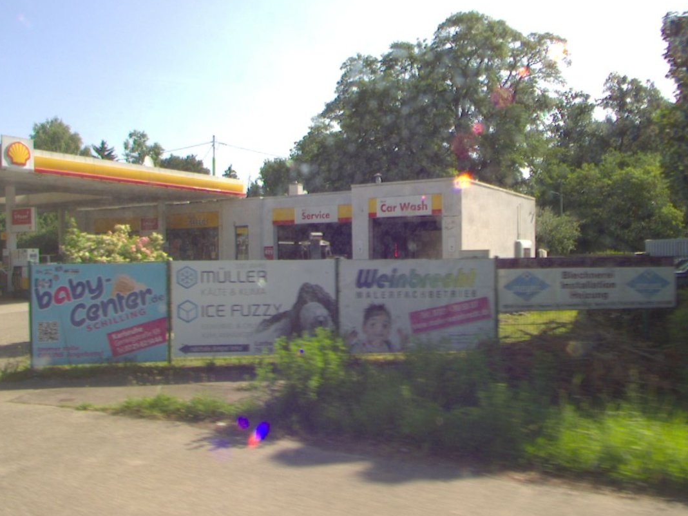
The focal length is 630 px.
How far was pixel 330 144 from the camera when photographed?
7505 cm

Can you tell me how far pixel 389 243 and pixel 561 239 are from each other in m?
25.0

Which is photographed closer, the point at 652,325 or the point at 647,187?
the point at 652,325

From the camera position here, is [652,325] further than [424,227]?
No

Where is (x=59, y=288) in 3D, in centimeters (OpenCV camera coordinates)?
(-410, 43, 920)

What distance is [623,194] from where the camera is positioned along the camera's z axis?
59.4 meters

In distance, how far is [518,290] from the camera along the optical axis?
384 inches

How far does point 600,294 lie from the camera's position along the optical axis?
9.89 m

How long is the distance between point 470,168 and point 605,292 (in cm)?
4453

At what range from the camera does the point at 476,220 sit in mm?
27040

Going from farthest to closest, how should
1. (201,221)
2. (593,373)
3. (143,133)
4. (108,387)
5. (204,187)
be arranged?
1. (143,133)
2. (201,221)
3. (204,187)
4. (108,387)
5. (593,373)

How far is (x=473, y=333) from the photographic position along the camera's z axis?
9.71m

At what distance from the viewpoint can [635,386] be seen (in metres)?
6.13

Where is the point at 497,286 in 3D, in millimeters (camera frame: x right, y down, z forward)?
(2379, 419, 9725)

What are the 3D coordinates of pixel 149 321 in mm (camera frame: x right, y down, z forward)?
(-2848, 894, 9310)

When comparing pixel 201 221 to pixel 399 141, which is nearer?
pixel 201 221

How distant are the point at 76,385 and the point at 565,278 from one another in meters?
7.20

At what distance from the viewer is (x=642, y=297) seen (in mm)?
9956

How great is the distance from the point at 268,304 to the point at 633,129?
7194cm

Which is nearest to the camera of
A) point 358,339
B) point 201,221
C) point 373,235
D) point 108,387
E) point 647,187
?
point 108,387

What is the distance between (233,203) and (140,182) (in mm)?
6812

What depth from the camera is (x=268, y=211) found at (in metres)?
33.4

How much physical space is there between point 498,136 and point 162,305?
47196 mm
